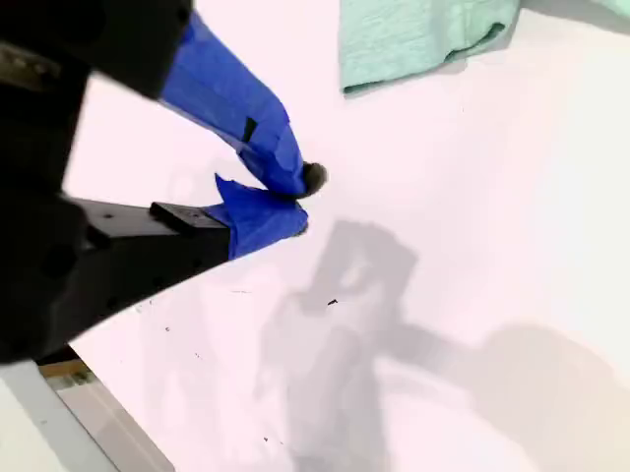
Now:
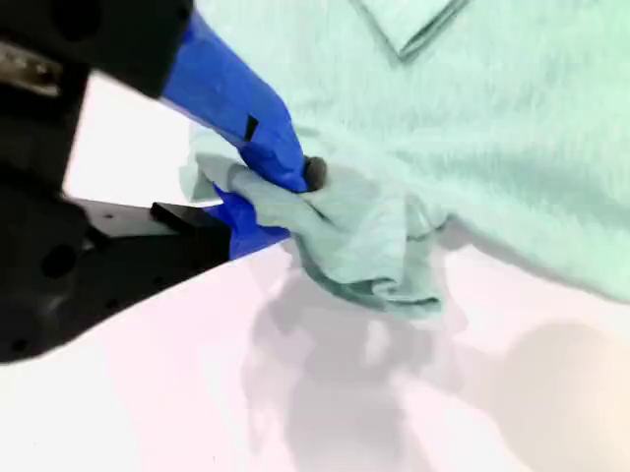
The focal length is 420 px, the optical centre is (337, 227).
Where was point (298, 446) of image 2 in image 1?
[279, 276]
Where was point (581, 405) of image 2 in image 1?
[492, 257]
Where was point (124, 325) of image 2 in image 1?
[157, 172]
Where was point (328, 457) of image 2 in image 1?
[300, 284]
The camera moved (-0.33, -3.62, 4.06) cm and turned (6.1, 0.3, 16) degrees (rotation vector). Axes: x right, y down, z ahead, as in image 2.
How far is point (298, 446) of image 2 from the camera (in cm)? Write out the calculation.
Same point in image 1: (279, 276)
Lens distortion: too large to triangulate
Depth ≈ 16.3 cm
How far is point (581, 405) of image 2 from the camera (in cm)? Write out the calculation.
Same point in image 1: (492, 257)
Lens distortion: too large to triangulate
Depth ≈ 10.6 cm
